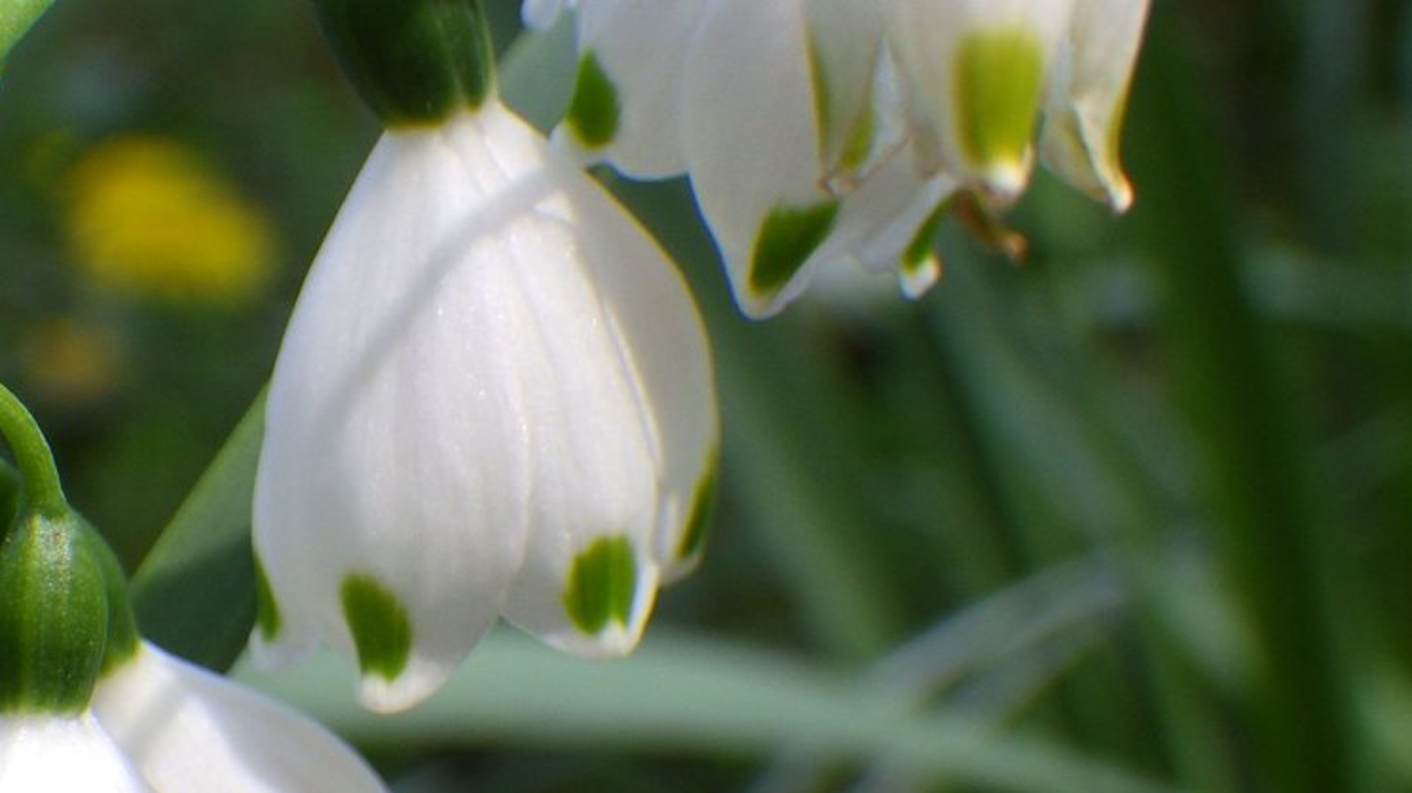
- straight-line distance the blurred grass blade near (760,718) to the white petal near (403,418) (centimetres): 7.4
- straight-line distance the spot at (488,687) to the spot at (750,173) (centimetres): 6.5
- straight-line distance the spot at (551,365) to the spot at (200,704) (centimetres): 1.3
- viewer distance to the blurred grass blade near (760,718) (centimetres): 16.4
